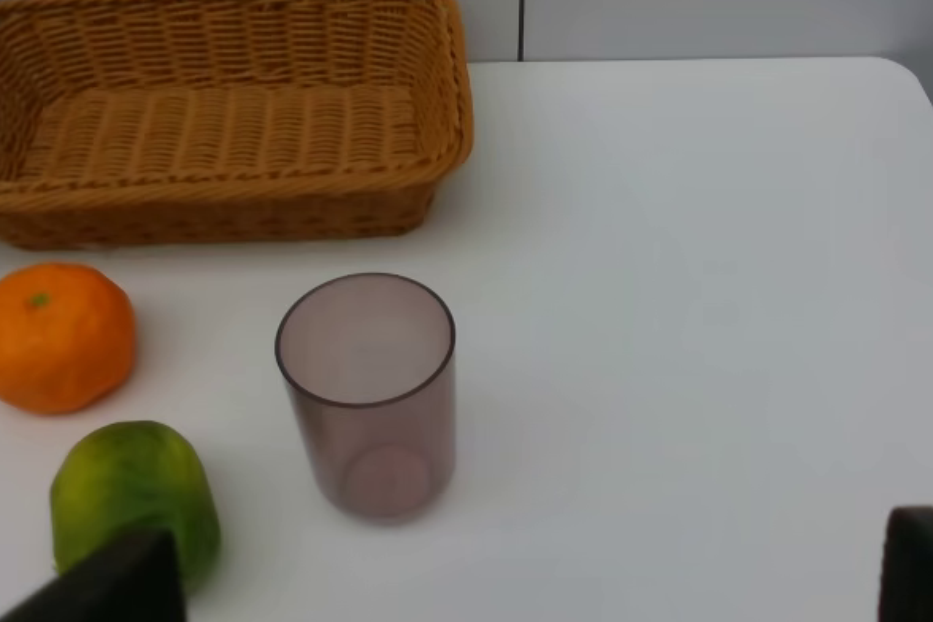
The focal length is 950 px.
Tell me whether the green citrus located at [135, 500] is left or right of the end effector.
Left
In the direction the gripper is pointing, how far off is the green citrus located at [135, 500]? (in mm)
215 millimeters
